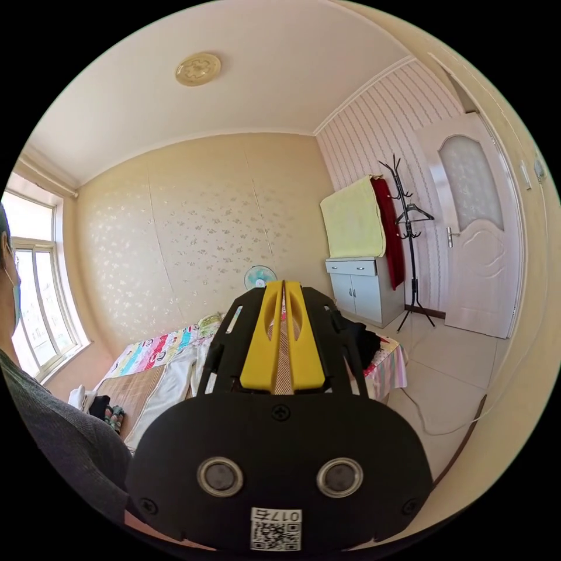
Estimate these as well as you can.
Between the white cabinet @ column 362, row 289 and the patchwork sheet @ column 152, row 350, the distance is 2.53 m.
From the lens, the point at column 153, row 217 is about 1.56 m away.
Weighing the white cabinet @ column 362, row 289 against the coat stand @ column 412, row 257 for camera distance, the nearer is the coat stand.
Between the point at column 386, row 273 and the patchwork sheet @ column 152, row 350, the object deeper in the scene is the point at column 386, row 273.
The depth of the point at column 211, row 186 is 1.76 m.
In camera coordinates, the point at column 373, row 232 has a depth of 1.64 m.
